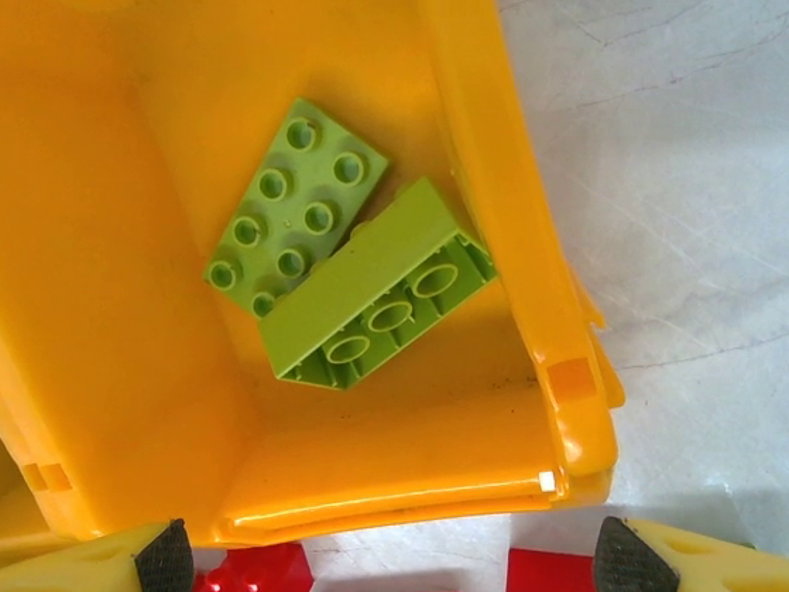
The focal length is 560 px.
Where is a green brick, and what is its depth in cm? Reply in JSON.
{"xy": [410, 264], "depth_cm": 13.3}
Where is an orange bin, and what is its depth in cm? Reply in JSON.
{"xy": [105, 126], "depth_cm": 15.3}
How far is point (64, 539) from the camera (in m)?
0.13
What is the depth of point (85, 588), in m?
0.07
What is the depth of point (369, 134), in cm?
15.9
